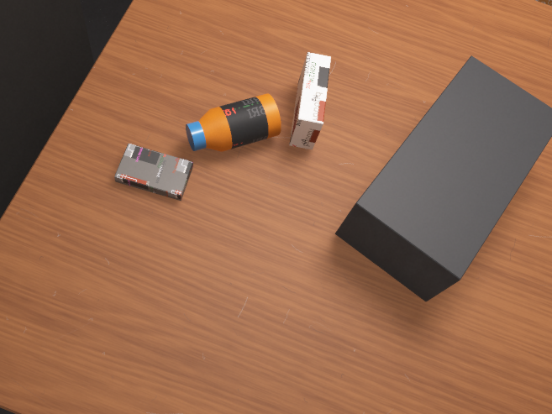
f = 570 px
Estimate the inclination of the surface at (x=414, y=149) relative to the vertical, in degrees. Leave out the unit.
90
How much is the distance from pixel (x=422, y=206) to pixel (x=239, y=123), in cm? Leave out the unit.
20
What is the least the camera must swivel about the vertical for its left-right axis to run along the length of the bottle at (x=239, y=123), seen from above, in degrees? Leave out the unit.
23
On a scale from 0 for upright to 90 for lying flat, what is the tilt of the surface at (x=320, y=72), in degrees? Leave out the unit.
90
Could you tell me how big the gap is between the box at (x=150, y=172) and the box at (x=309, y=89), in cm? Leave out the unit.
11
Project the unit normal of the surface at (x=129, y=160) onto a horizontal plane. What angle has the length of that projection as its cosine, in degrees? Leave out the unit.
90
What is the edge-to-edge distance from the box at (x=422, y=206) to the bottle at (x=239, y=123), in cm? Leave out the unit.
11
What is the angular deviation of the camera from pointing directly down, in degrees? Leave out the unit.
25
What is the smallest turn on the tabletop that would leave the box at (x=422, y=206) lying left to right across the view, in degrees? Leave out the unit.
53
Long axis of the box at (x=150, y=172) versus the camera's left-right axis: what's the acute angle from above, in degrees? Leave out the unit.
14
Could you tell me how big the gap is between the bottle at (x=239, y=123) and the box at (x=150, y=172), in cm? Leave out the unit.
1
